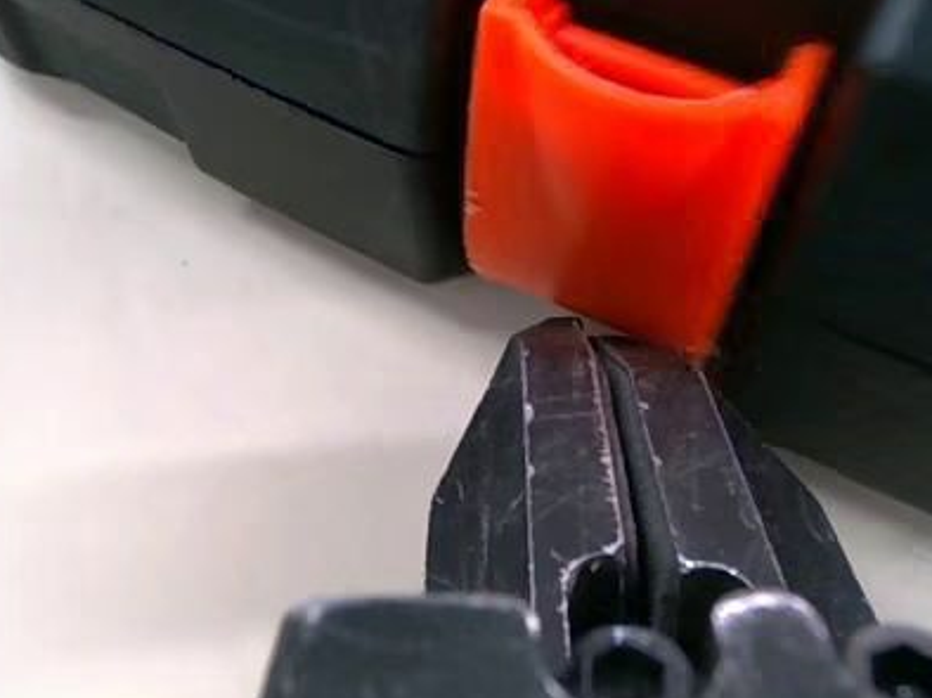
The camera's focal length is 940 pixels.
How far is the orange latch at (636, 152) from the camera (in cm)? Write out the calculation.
Physical size ≈ 2.7 cm
Opposite edges: (470, 86), (769, 206)
Apparent size = sqrt((769 - 470)^2 + (206 - 86)^2) = 322 px
Depth = focal length * physical size / apparent size = 940 * 2.7 / 322 = 7.9 cm
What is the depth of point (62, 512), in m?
0.101
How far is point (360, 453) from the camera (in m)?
0.107
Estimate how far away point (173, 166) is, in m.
0.132
